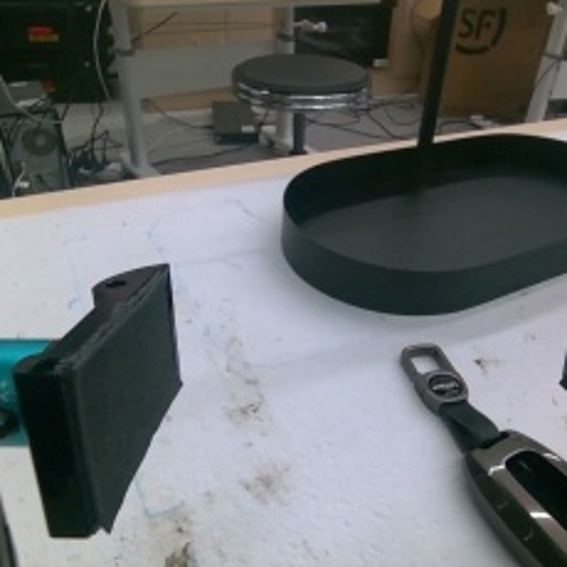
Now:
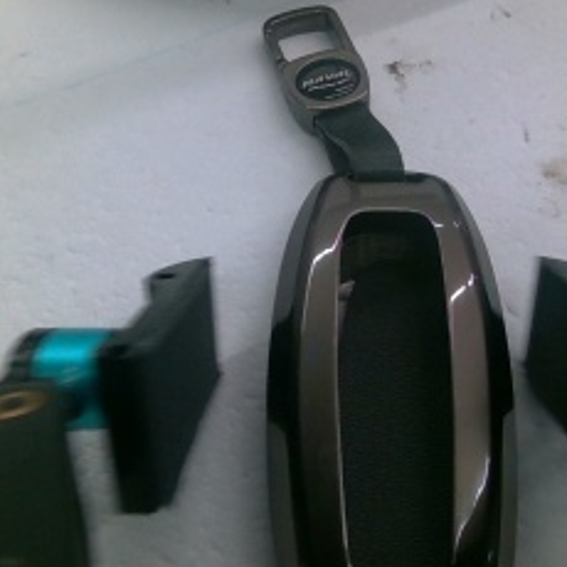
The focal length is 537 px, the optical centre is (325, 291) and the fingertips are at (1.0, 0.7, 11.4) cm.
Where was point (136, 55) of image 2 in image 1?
[338, 345]
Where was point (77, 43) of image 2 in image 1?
[305, 335]
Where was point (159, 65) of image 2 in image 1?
[351, 351]
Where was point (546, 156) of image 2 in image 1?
[566, 413]
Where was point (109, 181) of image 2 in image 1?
[340, 410]
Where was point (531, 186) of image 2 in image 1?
[561, 428]
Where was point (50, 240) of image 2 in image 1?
[315, 437]
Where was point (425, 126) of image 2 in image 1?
[500, 393]
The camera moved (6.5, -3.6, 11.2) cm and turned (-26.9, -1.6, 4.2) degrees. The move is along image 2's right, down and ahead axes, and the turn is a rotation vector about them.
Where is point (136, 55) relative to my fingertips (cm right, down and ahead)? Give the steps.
In image 1: (338, 345)
Lens distortion: small
Corrected for the turn = (338, 345) rotated by (26.9, 1.6, -4.2) degrees = (349, 81)
Parallax in x = 349 - 136 = 213 px
Pixels from centre = 349 - 325 = 24 px
Depth = (focal length * move right - pixels from centre * move ahead) / parallax = (537 * 6.5 - 24 * 11.2) / 213 = (3490.5 - 268.8) / 213 = 3221.7 / 213 = 15.1 cm
Right of the camera = (x - centre x) * depth / focal length = (136 - 325) * 15.1 / 537 = -5.3 cm
Down from the camera = (y - centre y) * depth / focal length = (55 - 291) * 15.1 / 537 = -6.6 cm
Offset = (right, down, depth) - fingertips = (-5.3, -6.6, 15.1) - (1.0, 0.7, 11.4) = (-6.3, -7.3, 3.7) cm
Would closing now pinch that exact spot? no
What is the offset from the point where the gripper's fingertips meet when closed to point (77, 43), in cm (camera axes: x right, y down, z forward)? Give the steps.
In image 1: (305, 335)
Lens distortion: small
Corrected for the turn = (305, 335) rotated by (26.9, 1.6, -4.2) degrees = (313, 73)
Parallax in x = 313 - 77 = 236 px
Pixels from centre = 313 - 325 = -12 px
Depth = (focal length * move right - pixels from centre * move ahead) / parallax = (537 * 6.5 - (-12) * 11.2) / 236 = (3490.5 - (-134.4)) / 236 = 3624.9 / 236 = 15.4 cm
Right of the camera = (x - centre x) * depth / focal length = (77 - 325) * 15.4 / 537 = -7.1 cm
Down from the camera = (y - centre y) * depth / focal length = (43 - 291) * 15.4 / 537 = -7.1 cm
Offset = (right, down, depth) - fingertips = (-7.1, -7.1, 15.4) - (1.0, 0.7, 11.4) = (-8.1, -7.8, 4.0) cm
Would closing now pinch that exact spot? no
